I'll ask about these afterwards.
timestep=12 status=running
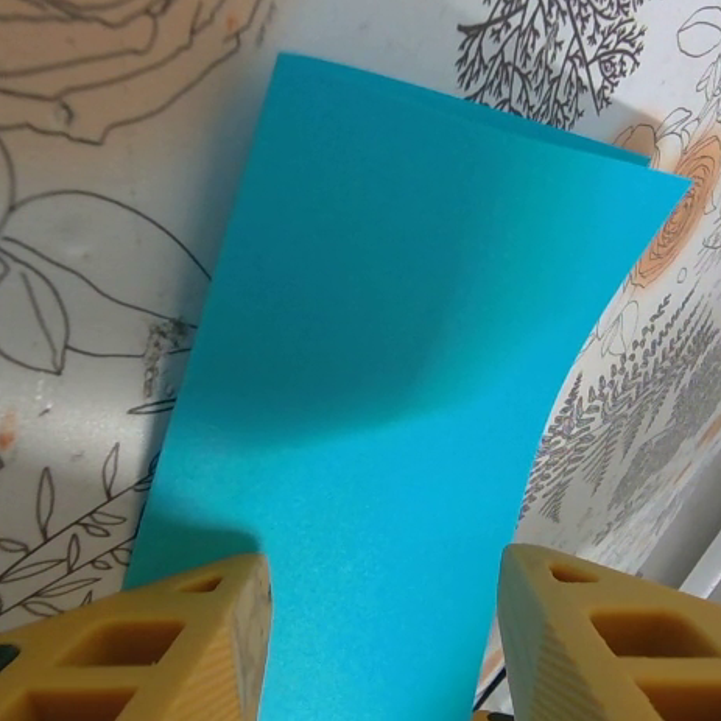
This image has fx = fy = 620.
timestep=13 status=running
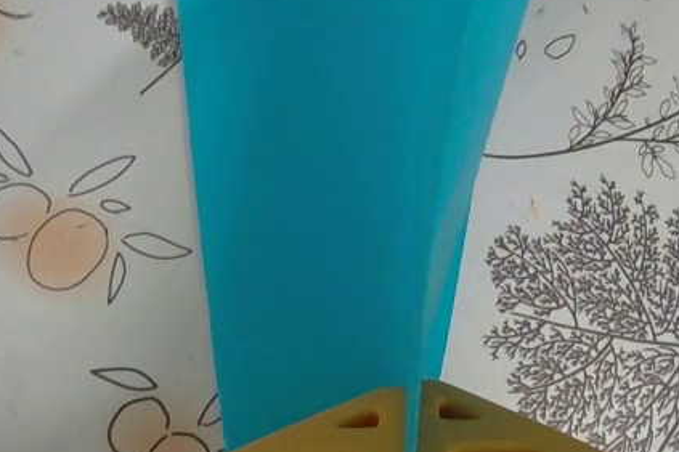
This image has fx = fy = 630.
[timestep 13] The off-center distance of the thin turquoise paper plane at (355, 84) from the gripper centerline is 0.4 inches to the left.
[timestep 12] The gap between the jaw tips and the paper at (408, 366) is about 1.3 inches.
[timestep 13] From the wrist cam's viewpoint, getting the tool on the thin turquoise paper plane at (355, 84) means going up.
